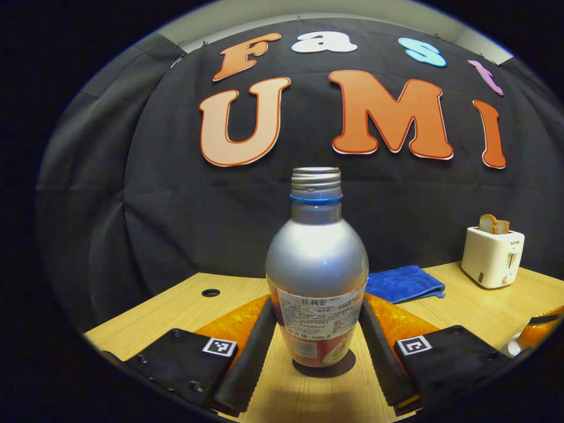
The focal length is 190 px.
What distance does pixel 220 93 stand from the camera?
1.604 ft

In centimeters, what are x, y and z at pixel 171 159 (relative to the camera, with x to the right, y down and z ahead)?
(-38.0, -19.5, 53.7)

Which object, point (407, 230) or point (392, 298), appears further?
point (407, 230)

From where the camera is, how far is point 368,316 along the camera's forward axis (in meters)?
0.093

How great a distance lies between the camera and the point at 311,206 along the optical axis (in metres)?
0.091

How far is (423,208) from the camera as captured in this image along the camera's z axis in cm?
40.8

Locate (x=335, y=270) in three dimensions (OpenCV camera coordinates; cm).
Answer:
(2.5, 3.2, 8.3)

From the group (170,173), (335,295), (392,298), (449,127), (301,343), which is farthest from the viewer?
(170,173)

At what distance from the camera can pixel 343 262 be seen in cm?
8.5

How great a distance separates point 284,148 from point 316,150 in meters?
0.080

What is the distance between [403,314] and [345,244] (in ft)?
0.229

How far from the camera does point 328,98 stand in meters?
0.402

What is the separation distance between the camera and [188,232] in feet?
1.822

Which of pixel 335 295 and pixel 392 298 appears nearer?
pixel 335 295

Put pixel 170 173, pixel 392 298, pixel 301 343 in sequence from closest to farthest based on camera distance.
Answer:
pixel 301 343 → pixel 392 298 → pixel 170 173

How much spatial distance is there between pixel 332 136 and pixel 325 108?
0.306 feet

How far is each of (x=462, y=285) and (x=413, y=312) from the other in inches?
8.21

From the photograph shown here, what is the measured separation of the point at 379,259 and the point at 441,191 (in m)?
0.292

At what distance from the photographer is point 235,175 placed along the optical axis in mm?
488

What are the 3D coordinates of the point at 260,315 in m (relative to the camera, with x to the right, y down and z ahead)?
(-0.017, 0.077, 0.106)

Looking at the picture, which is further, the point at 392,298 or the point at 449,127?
the point at 449,127

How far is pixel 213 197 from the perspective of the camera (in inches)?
20.22

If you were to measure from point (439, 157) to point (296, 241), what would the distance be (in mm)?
531
